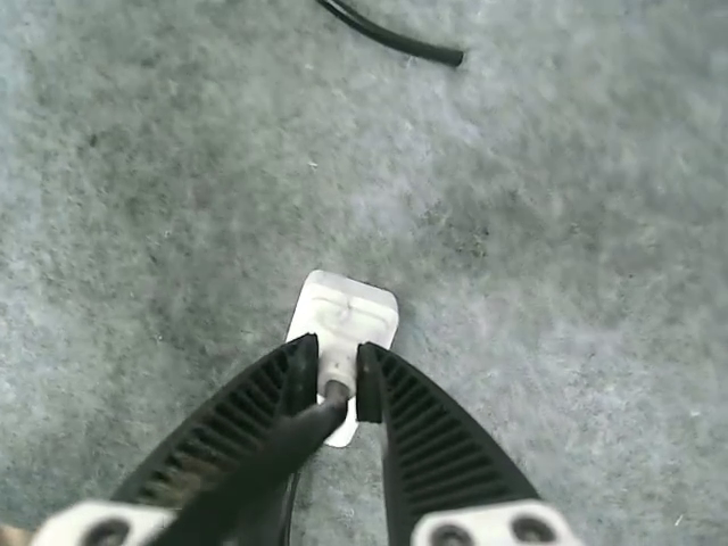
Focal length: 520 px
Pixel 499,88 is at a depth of 14.4 cm.
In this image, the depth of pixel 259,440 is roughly 9.4 cm.
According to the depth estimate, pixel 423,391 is 11.1 cm from the camera.
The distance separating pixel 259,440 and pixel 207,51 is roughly 11.1 cm.
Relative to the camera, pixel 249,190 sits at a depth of 16.1 cm.
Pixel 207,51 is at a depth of 14.8 cm.
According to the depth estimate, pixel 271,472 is 8.7 cm from the camera.
